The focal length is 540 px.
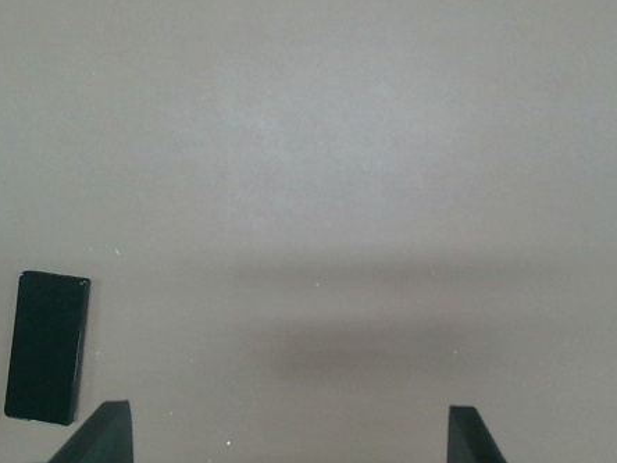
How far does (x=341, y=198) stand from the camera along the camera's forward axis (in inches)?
21.79

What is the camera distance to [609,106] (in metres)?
0.53

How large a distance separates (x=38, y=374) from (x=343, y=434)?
1.075 feet

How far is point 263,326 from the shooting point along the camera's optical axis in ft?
1.87

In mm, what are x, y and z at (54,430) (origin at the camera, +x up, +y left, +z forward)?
(-214, 273, 591)

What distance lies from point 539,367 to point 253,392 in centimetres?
30.3

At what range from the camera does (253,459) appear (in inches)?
22.86

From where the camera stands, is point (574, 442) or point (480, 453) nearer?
point (480, 453)

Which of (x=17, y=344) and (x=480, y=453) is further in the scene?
(x=17, y=344)

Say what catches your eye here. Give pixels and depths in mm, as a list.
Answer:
- phone [47,346]: 573 mm

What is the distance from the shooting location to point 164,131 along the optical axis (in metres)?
0.56

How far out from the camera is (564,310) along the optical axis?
549 millimetres

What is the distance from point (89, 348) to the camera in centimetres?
58.2

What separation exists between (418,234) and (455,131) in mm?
111

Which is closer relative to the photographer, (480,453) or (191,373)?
(480,453)

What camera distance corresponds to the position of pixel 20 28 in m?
0.56

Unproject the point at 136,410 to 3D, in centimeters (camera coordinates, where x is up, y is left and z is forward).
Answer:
(-19.2, 18.3, 58.4)

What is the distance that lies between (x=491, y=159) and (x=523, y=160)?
33 millimetres
